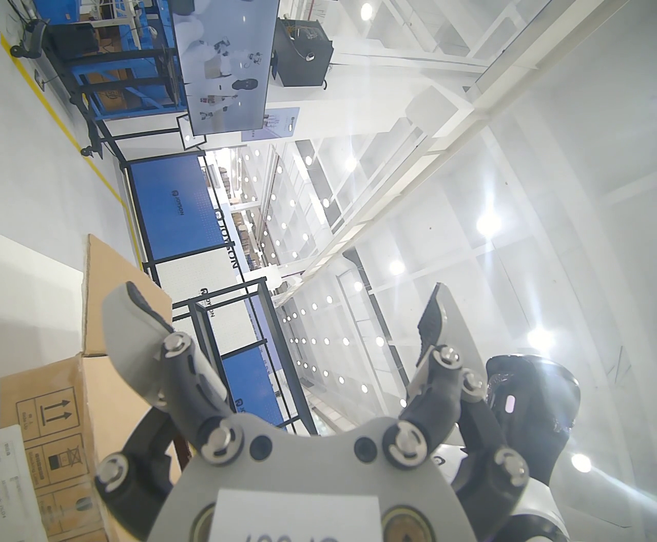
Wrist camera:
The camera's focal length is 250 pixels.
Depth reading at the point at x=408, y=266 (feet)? 17.7 feet
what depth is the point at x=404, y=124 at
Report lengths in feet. 14.2 feet
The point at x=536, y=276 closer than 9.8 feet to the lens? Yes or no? no
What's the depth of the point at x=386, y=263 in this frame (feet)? 19.3 feet
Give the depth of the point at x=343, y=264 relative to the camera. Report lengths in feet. 23.0 feet
